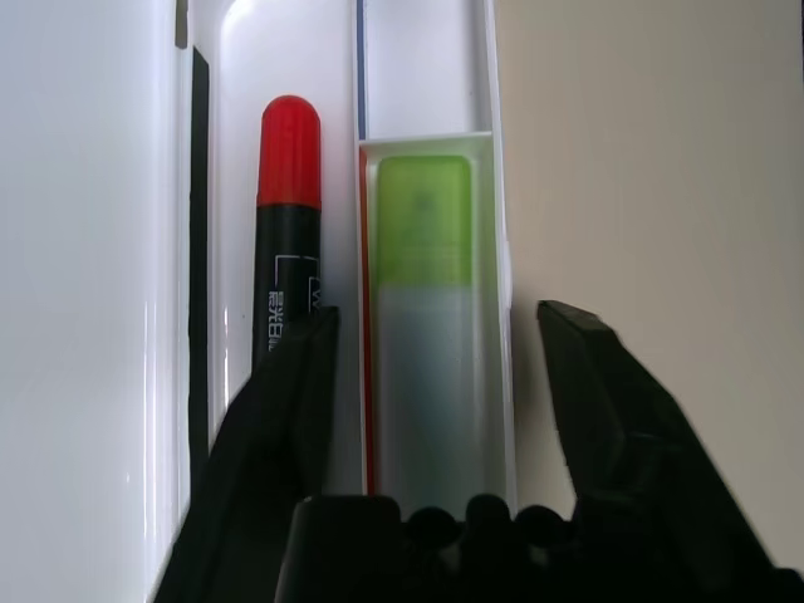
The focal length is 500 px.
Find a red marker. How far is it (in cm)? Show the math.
Pixel: (288, 176)
Edges: (257, 231), (319, 233)
Apparent size = √((319 − 257)² + (233 − 231)²) = 62 px
Actual size ≈ 1.7 cm
Distance = focal length × actual size / apparent size = 500 × 1.7 / 62 = 13.7 cm
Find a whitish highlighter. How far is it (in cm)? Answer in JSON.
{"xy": [423, 314], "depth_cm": 12.9}
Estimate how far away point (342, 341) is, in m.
0.14
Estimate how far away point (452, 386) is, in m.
0.13
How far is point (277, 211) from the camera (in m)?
0.13
